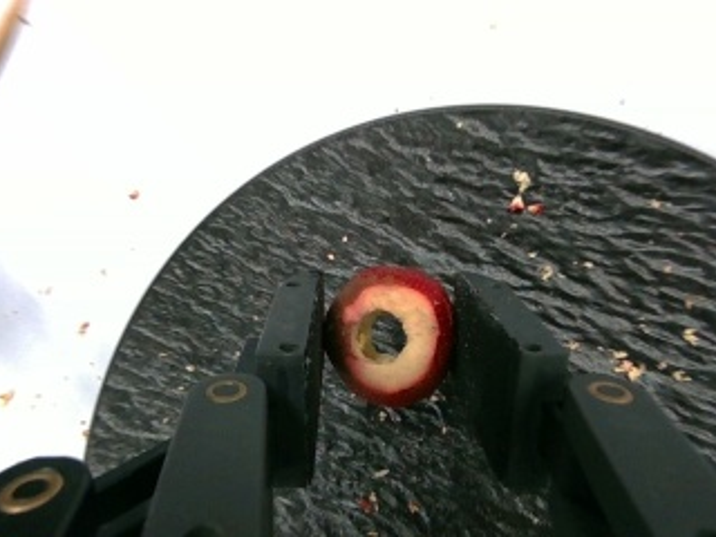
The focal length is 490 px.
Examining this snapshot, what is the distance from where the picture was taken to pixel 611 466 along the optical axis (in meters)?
0.052

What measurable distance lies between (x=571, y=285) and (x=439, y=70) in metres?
0.086

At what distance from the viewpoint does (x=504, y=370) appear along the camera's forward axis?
0.077m

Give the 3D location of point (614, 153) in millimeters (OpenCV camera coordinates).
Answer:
(66, -30, 126)

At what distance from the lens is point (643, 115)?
0.481 feet

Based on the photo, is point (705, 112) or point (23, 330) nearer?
point (705, 112)

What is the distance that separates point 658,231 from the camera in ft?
0.403

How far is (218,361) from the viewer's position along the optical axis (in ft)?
0.483

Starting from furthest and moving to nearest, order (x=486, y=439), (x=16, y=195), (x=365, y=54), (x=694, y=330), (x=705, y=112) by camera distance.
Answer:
(x=16, y=195) → (x=365, y=54) → (x=705, y=112) → (x=694, y=330) → (x=486, y=439)

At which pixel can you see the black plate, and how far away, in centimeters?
(661, 303), 12.2 centimeters

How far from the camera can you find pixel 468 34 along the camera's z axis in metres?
0.167

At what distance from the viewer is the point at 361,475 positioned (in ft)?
0.445

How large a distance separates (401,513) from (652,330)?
0.080 meters

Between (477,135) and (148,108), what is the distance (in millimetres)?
136

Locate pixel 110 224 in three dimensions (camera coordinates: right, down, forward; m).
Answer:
(-0.097, -0.017, 0.187)

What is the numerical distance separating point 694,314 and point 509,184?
0.055m

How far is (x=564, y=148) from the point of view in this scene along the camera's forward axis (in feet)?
0.426

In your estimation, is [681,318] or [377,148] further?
[377,148]
